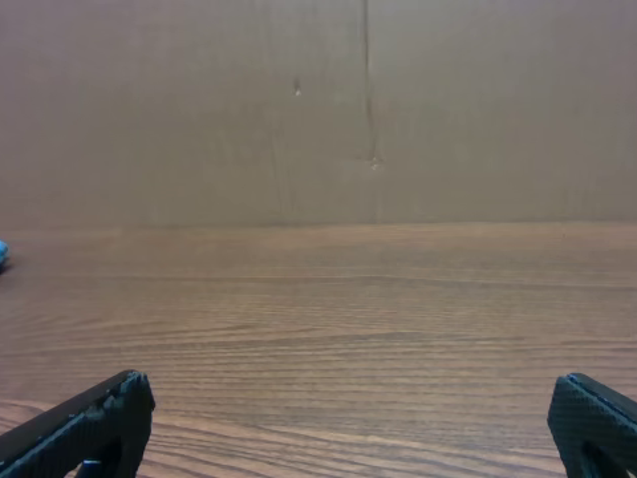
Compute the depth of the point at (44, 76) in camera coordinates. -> 0.685 m.
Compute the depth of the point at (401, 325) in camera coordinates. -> 0.414 m.
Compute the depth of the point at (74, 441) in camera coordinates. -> 0.073 m.
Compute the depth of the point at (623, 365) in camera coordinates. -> 0.324 m.
